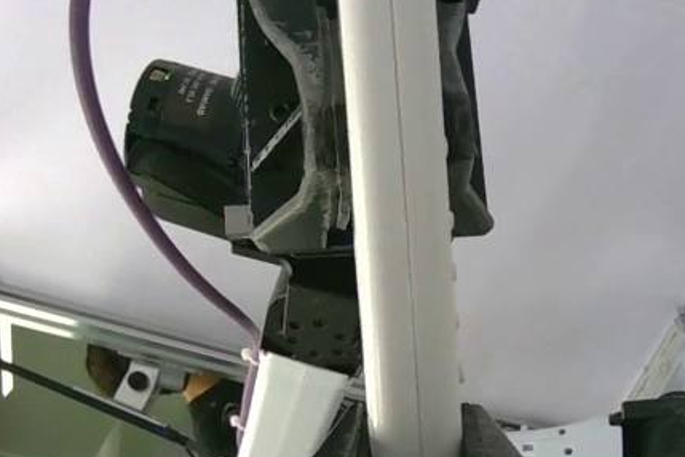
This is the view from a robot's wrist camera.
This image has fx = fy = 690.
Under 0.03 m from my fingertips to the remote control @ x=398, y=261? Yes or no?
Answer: no
